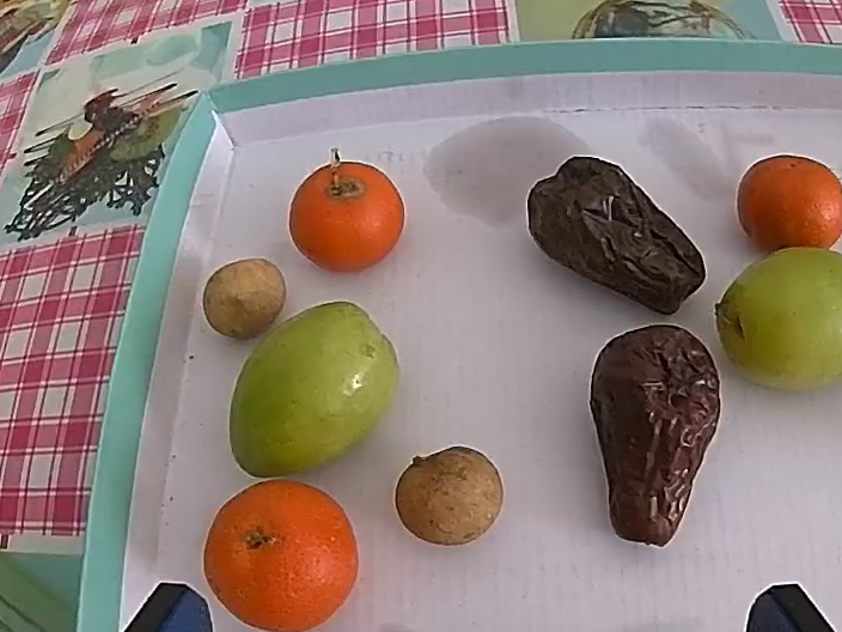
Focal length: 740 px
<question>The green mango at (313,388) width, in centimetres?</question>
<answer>Somewhere near 5.1 cm.</answer>
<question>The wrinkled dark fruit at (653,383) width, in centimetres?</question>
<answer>Somewhere near 2.9 cm.</answer>
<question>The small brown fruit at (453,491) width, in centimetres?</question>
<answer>Somewhere near 2.7 cm.</answer>
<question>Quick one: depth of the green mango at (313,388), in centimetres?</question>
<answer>About 18.3 cm from the camera.</answer>
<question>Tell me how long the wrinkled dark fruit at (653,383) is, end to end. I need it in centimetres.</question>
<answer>I'd say 5.5 cm.</answer>
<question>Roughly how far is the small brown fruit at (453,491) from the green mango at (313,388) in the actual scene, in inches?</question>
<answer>About 1.7 in, straight-line.</answer>
